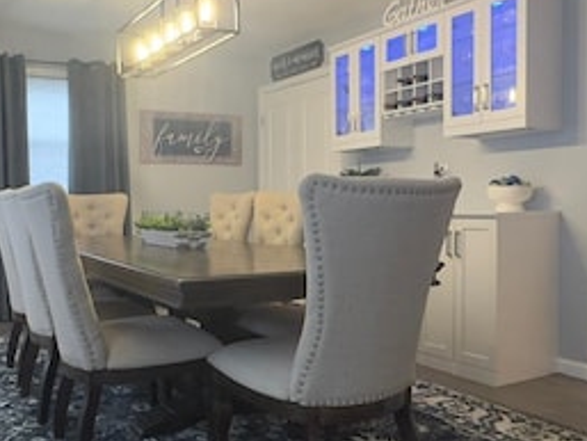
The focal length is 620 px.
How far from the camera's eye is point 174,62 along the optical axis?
3.35 m

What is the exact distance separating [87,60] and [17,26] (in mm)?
627

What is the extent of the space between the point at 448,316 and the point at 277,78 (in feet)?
9.99

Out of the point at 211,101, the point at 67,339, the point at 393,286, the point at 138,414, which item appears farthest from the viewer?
the point at 211,101

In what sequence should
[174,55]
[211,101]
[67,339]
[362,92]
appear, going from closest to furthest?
[67,339] < [174,55] < [362,92] < [211,101]

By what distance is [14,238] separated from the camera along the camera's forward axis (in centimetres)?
240

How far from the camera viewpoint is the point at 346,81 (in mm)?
4612

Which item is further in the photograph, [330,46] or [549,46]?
[330,46]

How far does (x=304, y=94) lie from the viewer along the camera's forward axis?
5.44 metres

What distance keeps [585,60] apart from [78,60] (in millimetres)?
3728

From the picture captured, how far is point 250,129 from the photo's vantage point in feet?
19.8

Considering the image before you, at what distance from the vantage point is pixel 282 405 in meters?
1.80

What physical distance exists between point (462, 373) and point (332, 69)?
2.43m

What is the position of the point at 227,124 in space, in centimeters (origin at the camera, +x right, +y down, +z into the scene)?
(-66, -92, 589)

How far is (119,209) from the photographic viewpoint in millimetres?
4262

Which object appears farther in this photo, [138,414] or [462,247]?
[462,247]

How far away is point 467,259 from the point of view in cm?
351

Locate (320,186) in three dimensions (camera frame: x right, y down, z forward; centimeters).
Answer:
(6, -9, 160)

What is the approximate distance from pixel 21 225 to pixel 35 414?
37.1 inches

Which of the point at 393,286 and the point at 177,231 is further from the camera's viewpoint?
the point at 177,231

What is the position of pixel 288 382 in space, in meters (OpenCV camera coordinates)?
(-0.02, 0.46, 1.78)

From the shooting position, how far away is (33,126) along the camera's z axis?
4.97 m

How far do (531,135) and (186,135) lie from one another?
3026 mm
